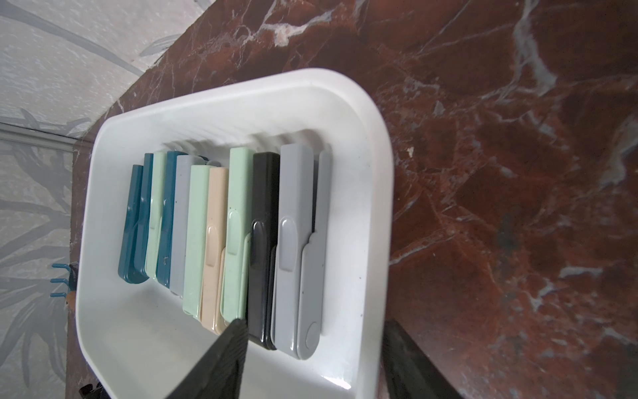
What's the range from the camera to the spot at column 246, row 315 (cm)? 17.9 cm.
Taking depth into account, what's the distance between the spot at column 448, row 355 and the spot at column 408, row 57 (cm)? 18.2 cm.
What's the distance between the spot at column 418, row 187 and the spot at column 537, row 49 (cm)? 9.1 cm.
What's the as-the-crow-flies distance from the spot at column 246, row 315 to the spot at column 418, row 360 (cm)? 14.4 cm.
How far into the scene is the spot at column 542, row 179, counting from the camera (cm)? 11.8 cm.
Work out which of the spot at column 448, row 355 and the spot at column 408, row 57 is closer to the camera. The spot at column 448, row 355.
